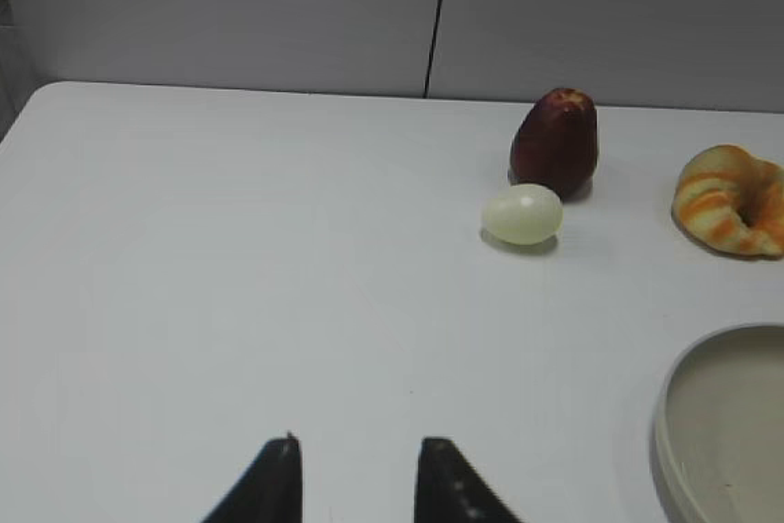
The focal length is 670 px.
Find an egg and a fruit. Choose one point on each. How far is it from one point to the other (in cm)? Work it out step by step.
Egg: at (521, 215), depth ≈ 47.4 cm
Fruit: at (557, 142), depth ≈ 50.3 cm
Difference in the image plane ≈ 6.7 cm
Depth difference = 50.3 − 47.4 = 2.9 cm
Total distance = √(difference in the image plane² + depth difference²) = √(6.7² + 2.9²) = 7.3 cm
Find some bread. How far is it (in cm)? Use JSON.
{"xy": [729, 203], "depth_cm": 49.6}
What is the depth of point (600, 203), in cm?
54.1
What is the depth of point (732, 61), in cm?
62.5
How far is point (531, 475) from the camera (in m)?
0.366
